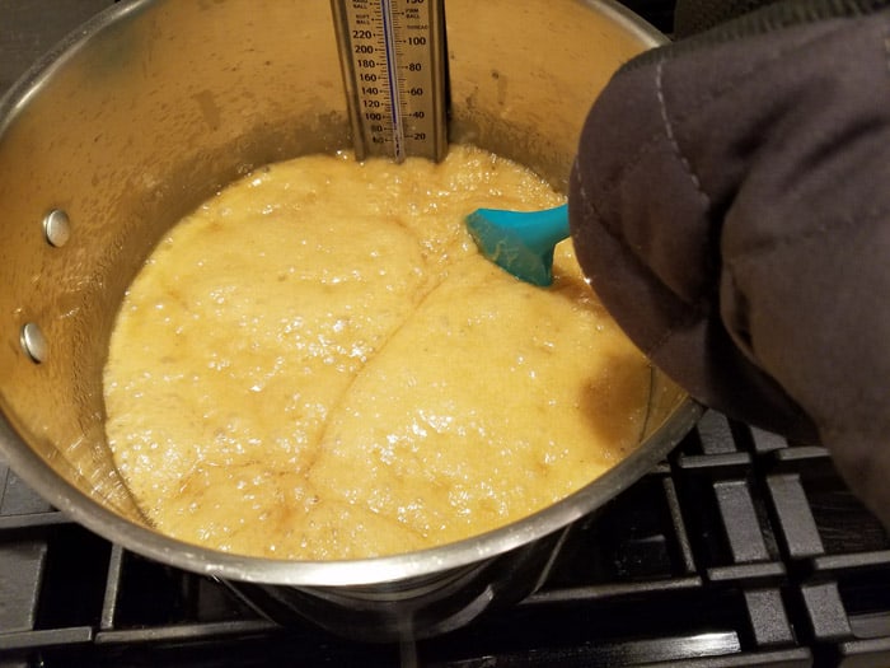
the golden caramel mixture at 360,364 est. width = 0.231 m
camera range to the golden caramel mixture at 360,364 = 0.539 m
